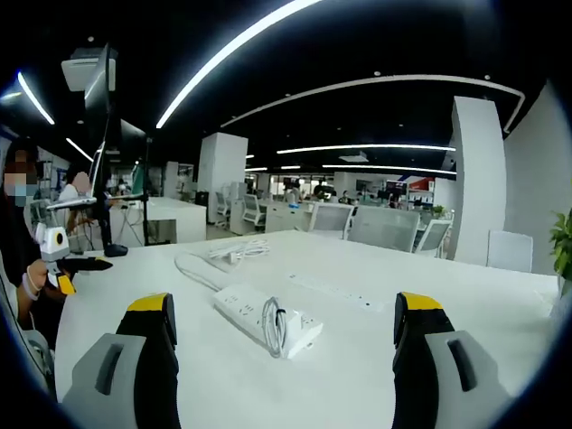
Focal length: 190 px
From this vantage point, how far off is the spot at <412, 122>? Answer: Approx. 8.9 ft.
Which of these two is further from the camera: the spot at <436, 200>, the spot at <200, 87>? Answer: The spot at <436, 200>.
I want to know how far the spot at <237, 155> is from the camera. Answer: Approx. 14.9 ft.
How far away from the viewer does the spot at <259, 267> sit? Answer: Approx. 1.9 ft.
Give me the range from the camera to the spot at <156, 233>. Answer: Approx. 7.0 ft.
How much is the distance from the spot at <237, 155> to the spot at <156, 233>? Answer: Approx. 9.9 ft.
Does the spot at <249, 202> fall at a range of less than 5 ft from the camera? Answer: No.
